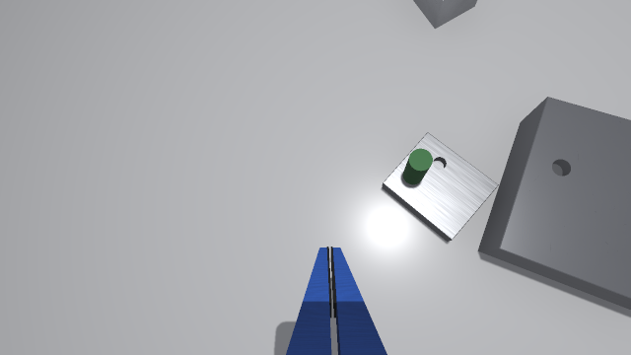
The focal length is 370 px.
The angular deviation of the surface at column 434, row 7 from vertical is 0 degrees.
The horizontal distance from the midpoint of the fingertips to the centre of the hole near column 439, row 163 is 108 millimetres.
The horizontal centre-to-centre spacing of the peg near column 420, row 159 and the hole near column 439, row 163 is 23 millimetres.
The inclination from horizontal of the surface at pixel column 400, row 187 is 1 degree.
